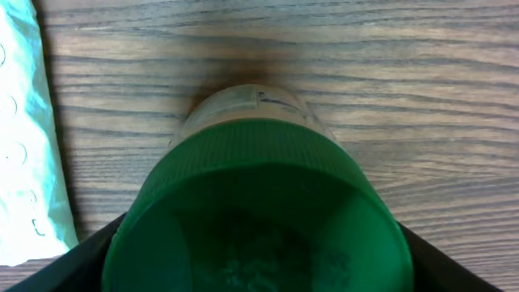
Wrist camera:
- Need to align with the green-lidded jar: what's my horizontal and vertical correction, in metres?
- 0.000 m to the left / 0.026 m up
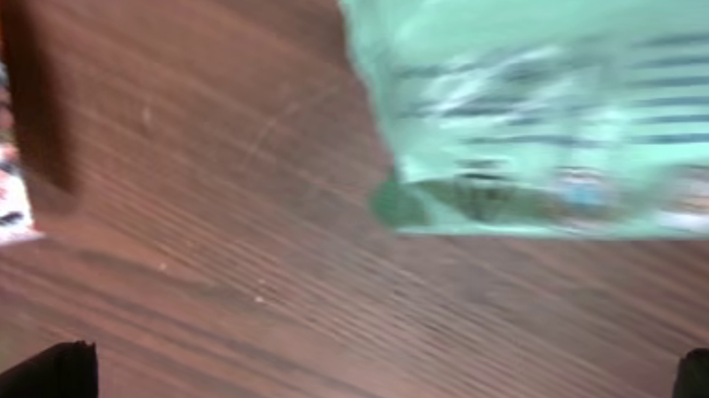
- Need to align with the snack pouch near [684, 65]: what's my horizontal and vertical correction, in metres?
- 0.052 m to the right / 0.042 m up
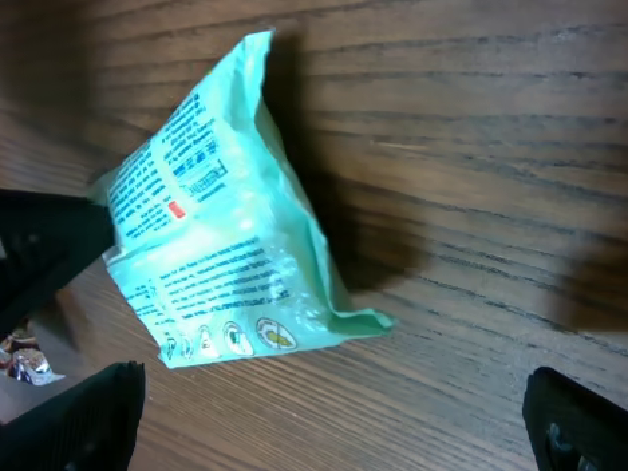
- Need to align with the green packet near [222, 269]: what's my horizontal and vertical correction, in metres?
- 0.034 m to the left / 0.007 m up
